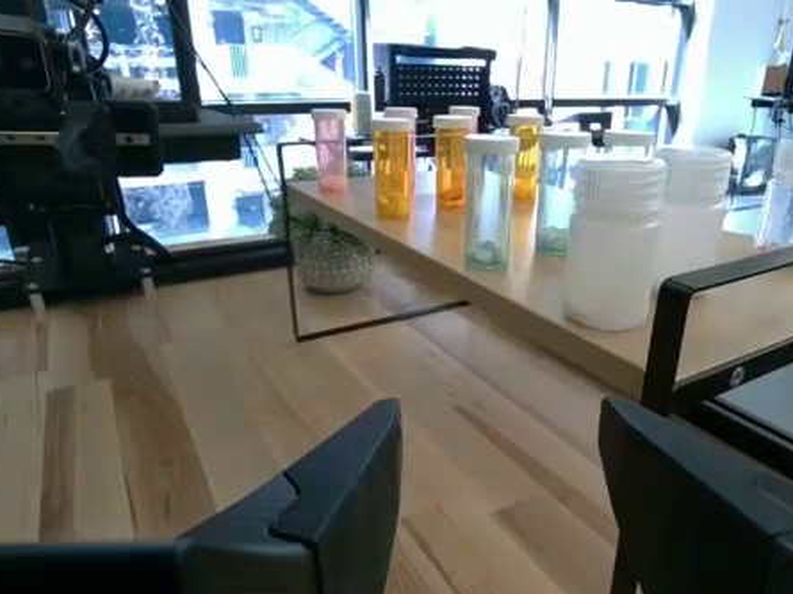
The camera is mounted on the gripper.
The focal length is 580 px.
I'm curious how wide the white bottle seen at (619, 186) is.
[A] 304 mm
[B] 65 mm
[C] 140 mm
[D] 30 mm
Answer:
D
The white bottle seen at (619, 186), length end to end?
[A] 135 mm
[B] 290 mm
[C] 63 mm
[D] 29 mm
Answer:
C
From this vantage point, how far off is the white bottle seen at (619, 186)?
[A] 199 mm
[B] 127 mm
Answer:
A
